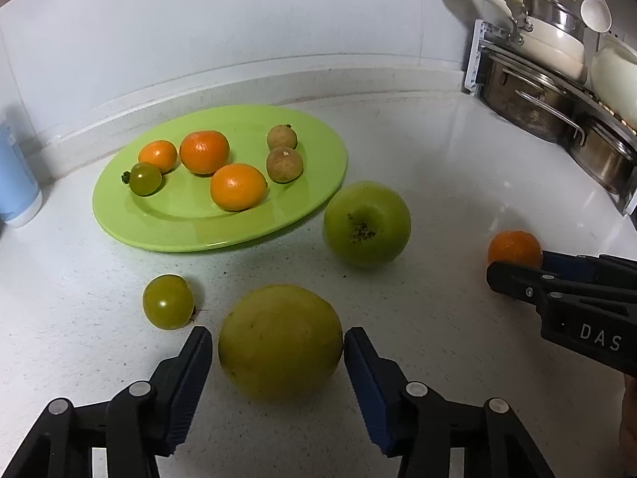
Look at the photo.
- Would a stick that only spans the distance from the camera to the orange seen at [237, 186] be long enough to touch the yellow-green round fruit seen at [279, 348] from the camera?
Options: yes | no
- yes
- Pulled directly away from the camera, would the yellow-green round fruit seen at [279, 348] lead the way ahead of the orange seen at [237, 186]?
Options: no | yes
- no
